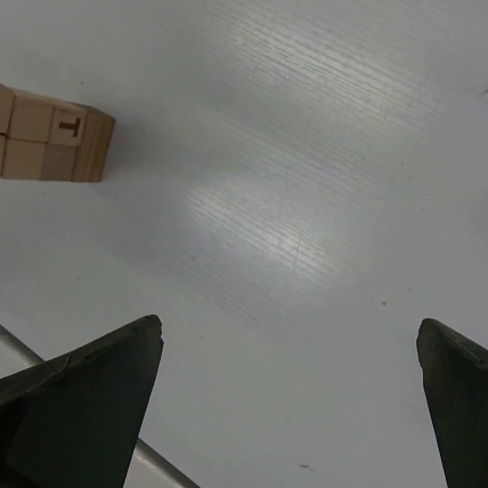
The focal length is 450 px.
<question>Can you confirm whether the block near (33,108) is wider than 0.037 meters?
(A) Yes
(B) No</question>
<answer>B</answer>
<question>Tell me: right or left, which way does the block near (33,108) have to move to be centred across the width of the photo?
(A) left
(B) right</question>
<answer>B</answer>
